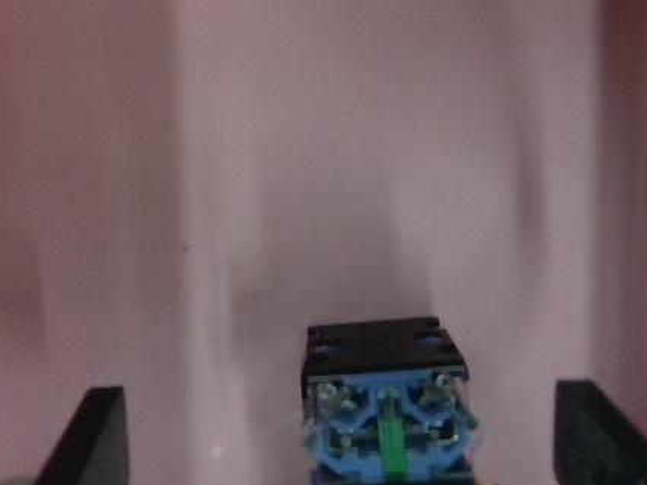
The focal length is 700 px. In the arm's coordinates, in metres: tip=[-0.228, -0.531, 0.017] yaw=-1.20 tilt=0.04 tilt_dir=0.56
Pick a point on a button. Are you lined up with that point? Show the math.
Button: at (385, 417)
Going straight down, the gripper lands at: (336, 400)
Error right in the picture ≈ 0.009 m
Error up in the picture ≈ 0.003 m
Picture right, in the arm's axes = (cos(yaw), sin(yaw)) = (cos(-1.20), sin(-1.20)) = (0.362, -0.932)
Picture up, in the arm's axes = (-sin(yaw), cos(yaw)) = (0.932, 0.362)
Move = error right * picture right + error up * picture up = 0.009 * (0.362, -0.932) + 0.003 * (0.932, 0.362) = (0.006, -0.007) m
Goal = tip + move = (-0.228, -0.531) + (0.006, -0.007) = (-0.222, -0.538) m
Distance to move = sqrt(0.006^2 + (-0.007)^2) = 0.009 m
Lined up (within 0.02 m)? 0.009 < 0.02, so yes
